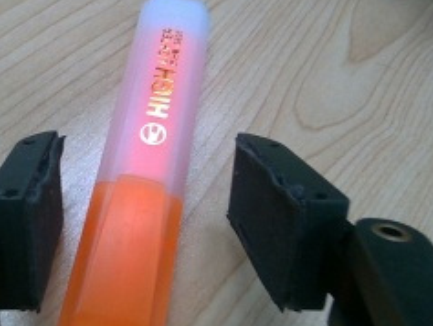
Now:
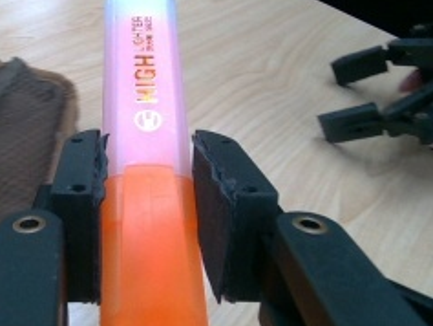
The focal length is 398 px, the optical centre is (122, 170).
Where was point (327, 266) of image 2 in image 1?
on the gripper
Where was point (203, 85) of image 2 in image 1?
out of view
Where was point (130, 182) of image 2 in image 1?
moved
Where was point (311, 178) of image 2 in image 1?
[302, 1]
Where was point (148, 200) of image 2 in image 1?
moved
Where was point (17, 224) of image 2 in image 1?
on the gripper
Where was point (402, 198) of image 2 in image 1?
out of view
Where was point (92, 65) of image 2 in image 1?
out of view
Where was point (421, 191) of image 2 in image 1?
out of view
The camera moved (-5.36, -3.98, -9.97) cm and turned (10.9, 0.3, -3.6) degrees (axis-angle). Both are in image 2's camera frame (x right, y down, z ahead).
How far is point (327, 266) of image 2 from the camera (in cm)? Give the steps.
In image 1: it moves with the camera, so can't triangulate
Depth ≈ 6.3 cm
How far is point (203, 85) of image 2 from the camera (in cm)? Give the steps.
In image 1: out of view, so can't triangulate
Depth ≈ 33.7 cm
